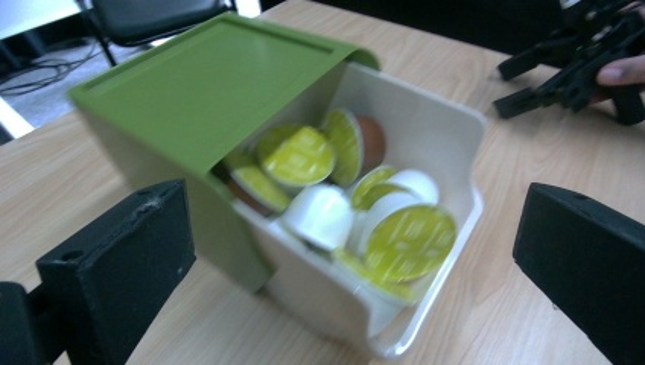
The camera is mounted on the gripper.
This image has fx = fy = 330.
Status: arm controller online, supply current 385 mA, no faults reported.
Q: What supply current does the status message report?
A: The reported supply current is 385 mA.
Q: How far back from the lens is the point at (486, 140)? Measure in cm. Just the number.
A: 34.1
Q: Between the point at (417, 72) and the point at (335, 203), which is nearer the lens?
A: point at (335, 203)
Q: please estimate depth for the cream plastic box at (448, 130)
Measure in cm. Just the number.
A: 21.9
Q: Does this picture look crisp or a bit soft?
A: It looks a bit soft and blurry.
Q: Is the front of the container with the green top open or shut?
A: It's open
Q: Depth to the point at (196, 210), please. Measure in cm. Just the number.
A: 18.4
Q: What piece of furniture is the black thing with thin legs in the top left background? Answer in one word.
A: Chair
